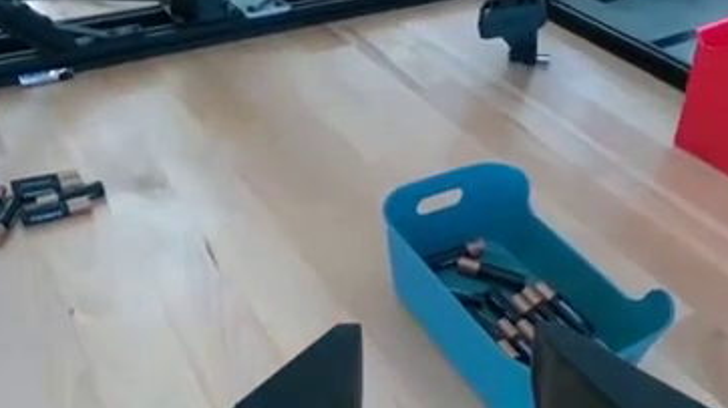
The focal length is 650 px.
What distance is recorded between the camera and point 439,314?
35.1 centimetres

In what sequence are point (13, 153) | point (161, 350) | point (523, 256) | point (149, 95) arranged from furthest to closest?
point (149, 95) > point (13, 153) > point (523, 256) > point (161, 350)

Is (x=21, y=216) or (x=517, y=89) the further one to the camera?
(x=517, y=89)

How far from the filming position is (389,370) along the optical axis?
0.358 m

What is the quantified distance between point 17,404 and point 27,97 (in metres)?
0.336

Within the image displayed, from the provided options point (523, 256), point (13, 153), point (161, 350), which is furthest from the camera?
point (13, 153)

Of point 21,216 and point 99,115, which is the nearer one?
point 21,216

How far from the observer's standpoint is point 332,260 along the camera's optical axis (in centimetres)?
42.8

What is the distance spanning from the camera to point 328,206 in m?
0.473

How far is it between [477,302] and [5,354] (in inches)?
10.52

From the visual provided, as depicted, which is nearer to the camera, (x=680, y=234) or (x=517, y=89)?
(x=680, y=234)

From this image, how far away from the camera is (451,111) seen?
1.934 ft

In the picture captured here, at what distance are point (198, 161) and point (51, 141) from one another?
12.0 centimetres

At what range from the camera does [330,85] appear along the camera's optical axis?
61.9cm

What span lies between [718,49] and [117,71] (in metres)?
0.519

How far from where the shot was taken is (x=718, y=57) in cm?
49.2

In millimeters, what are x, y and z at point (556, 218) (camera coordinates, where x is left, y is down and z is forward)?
(-140, 10, 471)

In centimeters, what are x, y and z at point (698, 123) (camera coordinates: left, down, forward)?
(-27.6, -6.6, 52.8)

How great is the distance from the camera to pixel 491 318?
0.384m

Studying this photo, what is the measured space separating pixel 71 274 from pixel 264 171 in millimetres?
157

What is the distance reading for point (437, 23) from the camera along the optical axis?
747 millimetres

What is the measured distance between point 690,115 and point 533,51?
18.4 centimetres

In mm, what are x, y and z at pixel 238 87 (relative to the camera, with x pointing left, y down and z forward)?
(115, -106, 611)
